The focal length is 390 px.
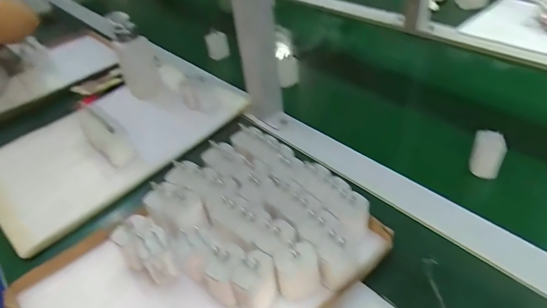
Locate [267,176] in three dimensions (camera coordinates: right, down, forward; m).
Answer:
(-0.007, 0.027, 0.462)

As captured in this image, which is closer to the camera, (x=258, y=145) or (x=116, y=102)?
(x=258, y=145)

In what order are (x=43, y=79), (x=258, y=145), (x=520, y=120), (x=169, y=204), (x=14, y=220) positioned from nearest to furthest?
(x=169, y=204) → (x=258, y=145) → (x=520, y=120) → (x=14, y=220) → (x=43, y=79)

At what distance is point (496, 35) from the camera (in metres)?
0.80

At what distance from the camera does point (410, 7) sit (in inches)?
33.59

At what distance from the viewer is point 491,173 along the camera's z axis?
0.52 metres

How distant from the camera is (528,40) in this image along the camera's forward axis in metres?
0.76

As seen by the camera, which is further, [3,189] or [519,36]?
[519,36]

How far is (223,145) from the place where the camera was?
1.682 ft

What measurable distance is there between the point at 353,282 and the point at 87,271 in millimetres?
313

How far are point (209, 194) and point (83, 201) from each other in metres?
0.51

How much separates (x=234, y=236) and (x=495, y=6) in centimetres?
84.9

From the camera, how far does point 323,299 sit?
0.39 metres

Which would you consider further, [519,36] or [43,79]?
[43,79]

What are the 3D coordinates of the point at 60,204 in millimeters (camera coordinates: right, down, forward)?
(-440, 104, 796)

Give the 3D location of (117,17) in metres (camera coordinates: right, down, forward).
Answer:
(-0.270, -0.236, 0.667)

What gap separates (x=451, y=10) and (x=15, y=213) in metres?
1.06

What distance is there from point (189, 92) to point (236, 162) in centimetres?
25.2

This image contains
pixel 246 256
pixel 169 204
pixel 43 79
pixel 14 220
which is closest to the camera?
pixel 246 256

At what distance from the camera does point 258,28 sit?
0.57 meters

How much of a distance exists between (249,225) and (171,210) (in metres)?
0.10

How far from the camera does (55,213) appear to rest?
80.7 cm

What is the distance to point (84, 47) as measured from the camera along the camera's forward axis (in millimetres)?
953
